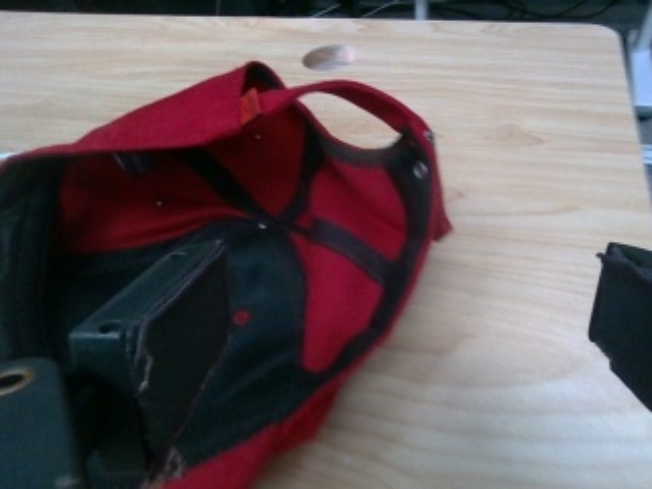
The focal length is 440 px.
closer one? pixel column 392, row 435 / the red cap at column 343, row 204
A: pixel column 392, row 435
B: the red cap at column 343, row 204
A
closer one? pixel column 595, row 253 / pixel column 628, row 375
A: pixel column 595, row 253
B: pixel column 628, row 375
B
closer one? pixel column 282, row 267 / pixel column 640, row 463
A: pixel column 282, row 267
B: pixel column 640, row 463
B
